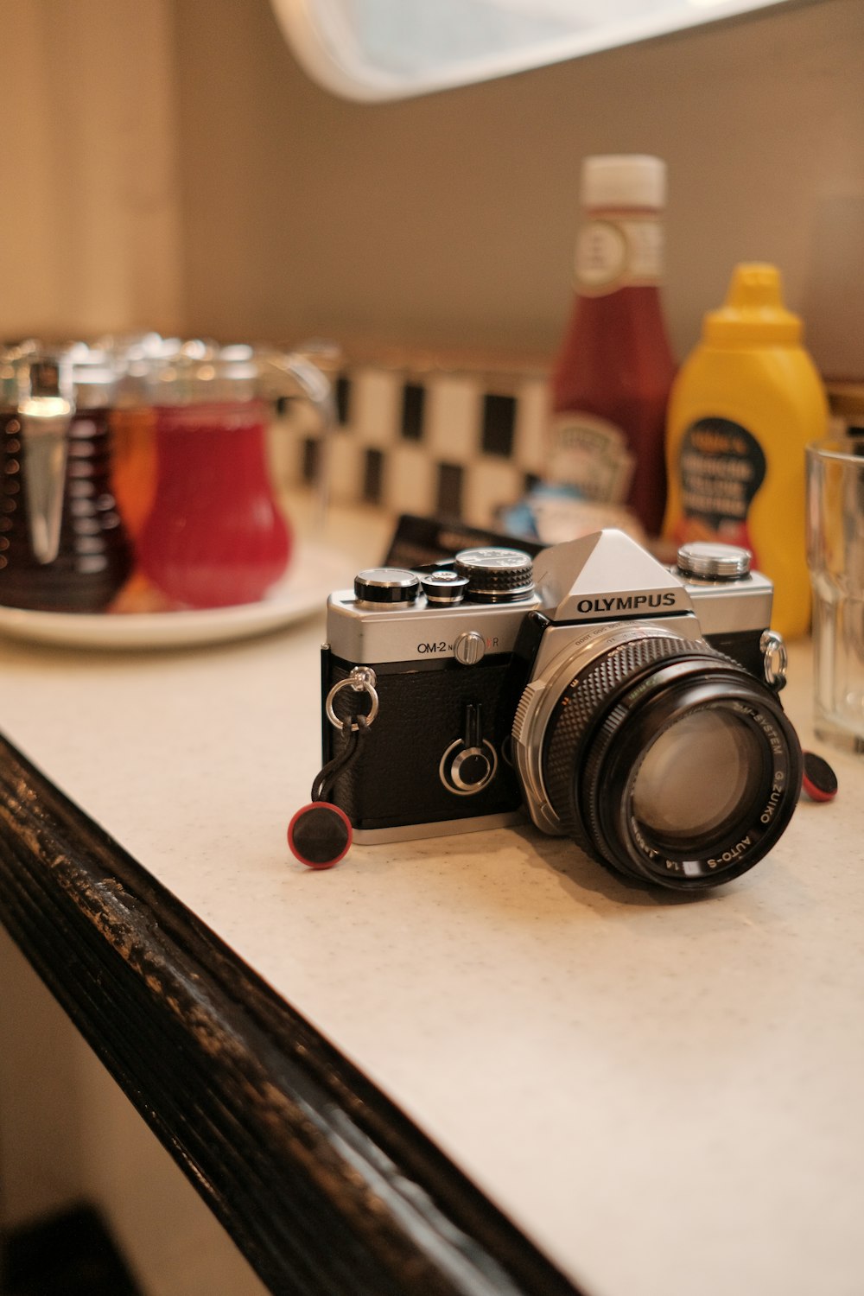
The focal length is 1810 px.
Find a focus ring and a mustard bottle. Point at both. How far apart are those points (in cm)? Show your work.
Focus ring: pixel (592, 710), depth ≈ 47.5 cm
Mustard bottle: pixel (749, 437), depth ≈ 65.5 cm
Offset across the image ≈ 11.8 cm
Depth offset = 65.5 − 47.5 = 18.0 cm
Distance = √(offset across the image² + depth offset²) = √(11.8² + 18.0²) = 21.5 cm
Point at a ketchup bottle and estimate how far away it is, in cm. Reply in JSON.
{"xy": [615, 345], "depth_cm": 70.0}
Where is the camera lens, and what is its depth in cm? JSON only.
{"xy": [669, 761], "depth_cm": 48.2}
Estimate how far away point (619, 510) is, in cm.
71.5
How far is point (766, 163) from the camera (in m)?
0.70
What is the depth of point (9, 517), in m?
0.66
